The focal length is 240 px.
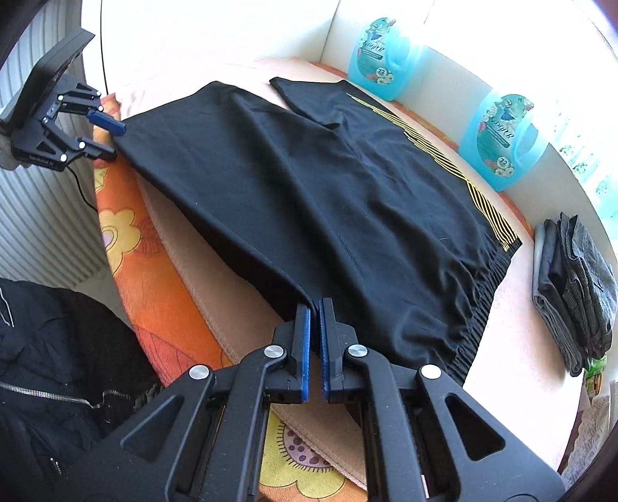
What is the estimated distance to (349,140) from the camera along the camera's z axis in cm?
26.0

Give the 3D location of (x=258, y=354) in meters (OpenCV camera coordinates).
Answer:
(-0.017, 0.037, 0.074)

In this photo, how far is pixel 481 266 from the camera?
0.674 ft

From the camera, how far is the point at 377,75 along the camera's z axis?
44.7 cm

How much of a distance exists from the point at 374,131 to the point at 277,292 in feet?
0.991

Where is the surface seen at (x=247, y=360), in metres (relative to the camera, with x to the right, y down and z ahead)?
(-0.021, 0.038, 0.070)

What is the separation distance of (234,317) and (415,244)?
0.536 feet

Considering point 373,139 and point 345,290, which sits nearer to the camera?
point 345,290

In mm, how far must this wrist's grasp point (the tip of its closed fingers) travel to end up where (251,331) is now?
45

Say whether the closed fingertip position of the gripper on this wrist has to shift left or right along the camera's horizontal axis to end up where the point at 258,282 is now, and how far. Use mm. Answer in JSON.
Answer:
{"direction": "left", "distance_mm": 34}

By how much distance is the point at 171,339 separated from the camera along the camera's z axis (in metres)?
0.125

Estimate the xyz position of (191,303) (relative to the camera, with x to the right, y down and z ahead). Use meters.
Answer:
(-0.079, 0.039, 0.141)

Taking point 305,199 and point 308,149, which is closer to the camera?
point 305,199

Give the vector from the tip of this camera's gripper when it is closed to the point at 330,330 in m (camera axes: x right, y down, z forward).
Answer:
(0.007, -0.002, -0.039)

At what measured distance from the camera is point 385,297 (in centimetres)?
16.9

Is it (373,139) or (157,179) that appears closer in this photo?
(157,179)

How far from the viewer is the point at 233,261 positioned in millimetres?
155

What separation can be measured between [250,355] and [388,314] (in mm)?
112

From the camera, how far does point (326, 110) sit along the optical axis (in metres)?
0.329

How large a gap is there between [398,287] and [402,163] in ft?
0.615

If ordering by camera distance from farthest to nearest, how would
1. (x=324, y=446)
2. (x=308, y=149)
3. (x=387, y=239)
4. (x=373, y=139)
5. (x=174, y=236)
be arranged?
(x=373, y=139), (x=308, y=149), (x=387, y=239), (x=174, y=236), (x=324, y=446)

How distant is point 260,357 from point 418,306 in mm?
146

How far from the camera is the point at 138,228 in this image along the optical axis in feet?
0.518

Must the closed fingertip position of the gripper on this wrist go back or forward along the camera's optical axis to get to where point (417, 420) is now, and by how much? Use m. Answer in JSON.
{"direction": "back", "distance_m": 0.076}

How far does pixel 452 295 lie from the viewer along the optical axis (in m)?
0.181

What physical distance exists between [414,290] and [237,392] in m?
0.167

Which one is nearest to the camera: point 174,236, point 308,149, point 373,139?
point 174,236
